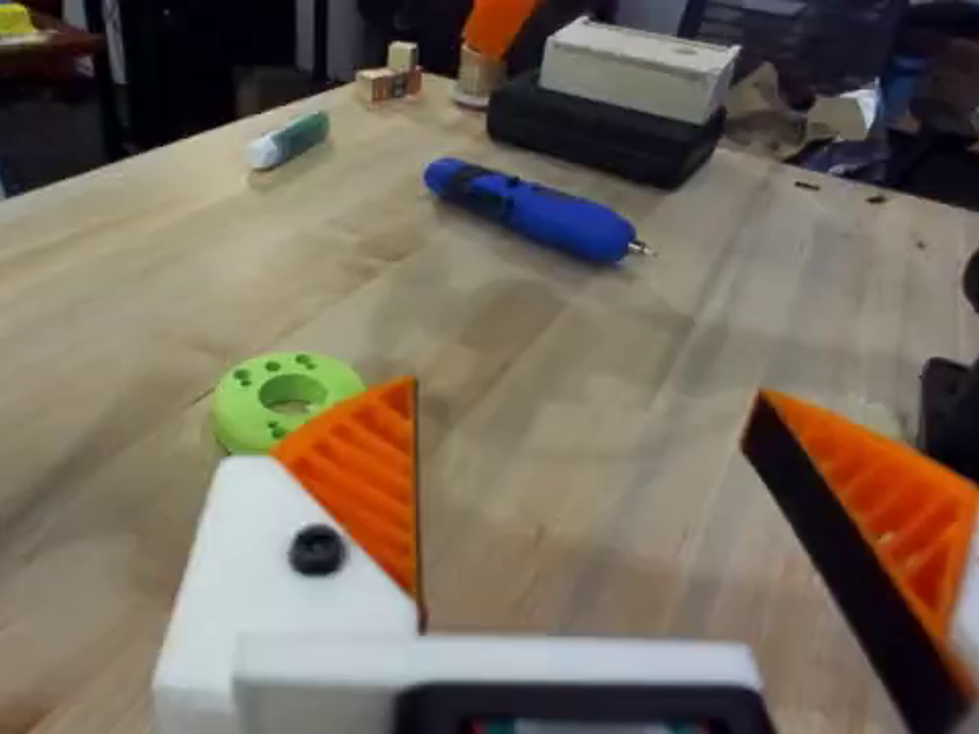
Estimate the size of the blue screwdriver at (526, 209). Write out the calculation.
Real size ≈ 21.4 cm
Endpoints: (425, 176), (650, 251)
Size in pixels = √((650 − 425)² + (251 − 176)²) = 237 px
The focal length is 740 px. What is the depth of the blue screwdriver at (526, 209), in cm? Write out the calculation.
Distance = focal length × real size ÷ size in pixels = 740 × 21.4 ÷ 237 = 66.8 cm
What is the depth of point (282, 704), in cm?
10.3
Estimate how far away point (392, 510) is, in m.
0.15
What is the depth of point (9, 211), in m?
0.61
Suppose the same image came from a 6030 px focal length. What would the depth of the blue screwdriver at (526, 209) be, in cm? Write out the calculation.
Distance = focal length × real size ÷ size in pixels = 6030 × 21.4 ÷ 237 = 544.5 cm
